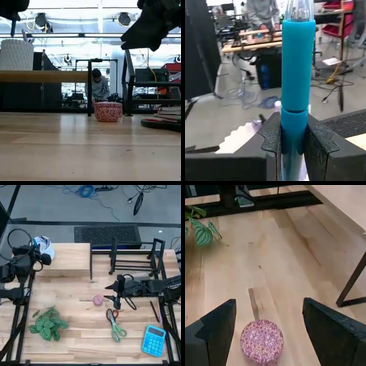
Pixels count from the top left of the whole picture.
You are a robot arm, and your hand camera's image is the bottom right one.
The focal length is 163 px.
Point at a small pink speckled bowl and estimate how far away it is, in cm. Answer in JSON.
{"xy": [262, 341], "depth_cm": 22.8}
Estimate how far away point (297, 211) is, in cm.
55.1
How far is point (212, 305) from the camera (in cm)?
31.9
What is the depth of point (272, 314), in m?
0.299
